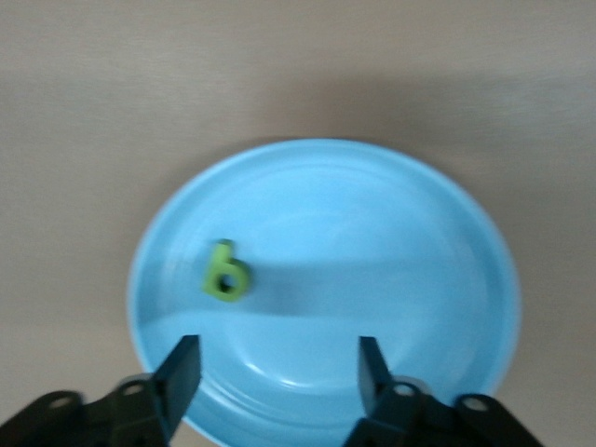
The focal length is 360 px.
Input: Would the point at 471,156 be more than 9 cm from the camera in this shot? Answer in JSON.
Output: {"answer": true}
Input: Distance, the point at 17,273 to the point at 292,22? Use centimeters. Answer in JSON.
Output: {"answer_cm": 21.3}
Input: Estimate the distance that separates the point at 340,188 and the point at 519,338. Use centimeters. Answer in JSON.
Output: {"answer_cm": 14.5}
